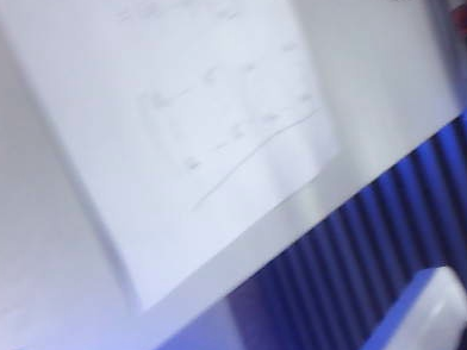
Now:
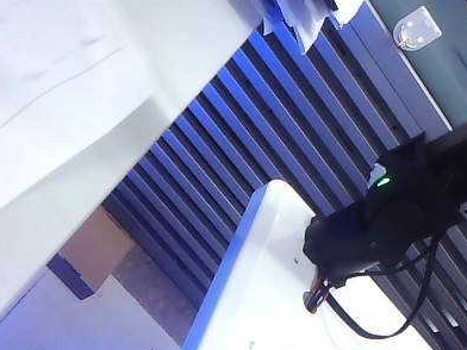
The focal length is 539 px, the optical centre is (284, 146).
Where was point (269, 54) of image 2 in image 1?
[453, 134]
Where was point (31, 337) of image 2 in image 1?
hidden
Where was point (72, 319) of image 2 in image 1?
hidden
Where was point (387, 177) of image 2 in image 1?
moved
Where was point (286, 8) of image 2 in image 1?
out of view
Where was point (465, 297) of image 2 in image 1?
out of view
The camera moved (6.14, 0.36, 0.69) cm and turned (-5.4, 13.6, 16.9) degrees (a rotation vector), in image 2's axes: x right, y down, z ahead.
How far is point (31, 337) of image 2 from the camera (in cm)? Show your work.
Match in image 1: hidden, so can't triangulate
Depth by eye ~ 93.1 cm
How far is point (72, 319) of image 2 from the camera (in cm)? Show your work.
Match in image 1: hidden, so can't triangulate
Depth by eye ~ 100.4 cm
